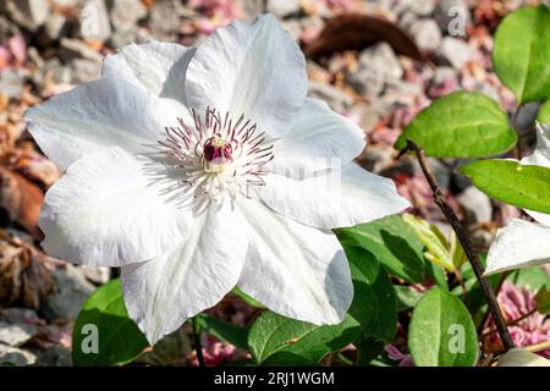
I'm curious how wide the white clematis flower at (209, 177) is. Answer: approximately 13.0 centimetres
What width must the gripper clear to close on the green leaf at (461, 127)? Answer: approximately 2.6 centimetres
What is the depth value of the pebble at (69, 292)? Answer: approximately 63.8 centimetres
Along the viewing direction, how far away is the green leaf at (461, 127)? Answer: approximately 55.2 centimetres
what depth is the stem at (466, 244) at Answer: approximately 48.5 centimetres
